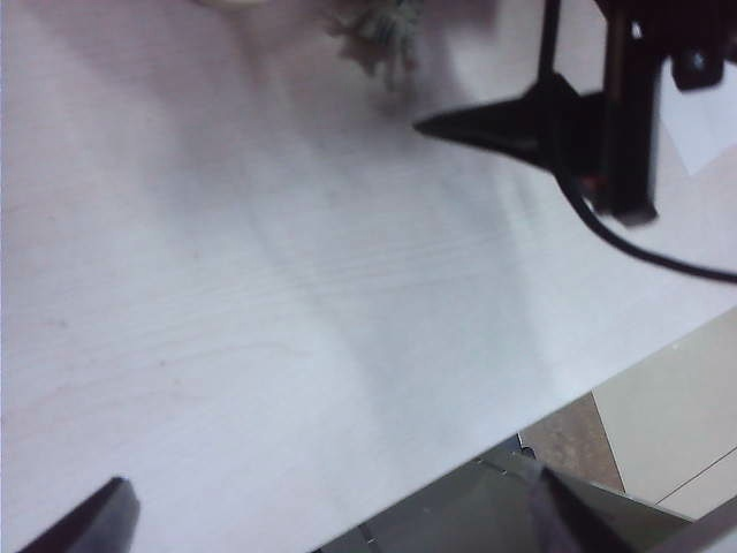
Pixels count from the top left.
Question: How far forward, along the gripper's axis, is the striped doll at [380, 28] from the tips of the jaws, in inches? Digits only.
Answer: 8.0

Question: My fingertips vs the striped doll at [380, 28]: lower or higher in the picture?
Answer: lower

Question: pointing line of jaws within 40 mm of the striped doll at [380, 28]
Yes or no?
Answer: no

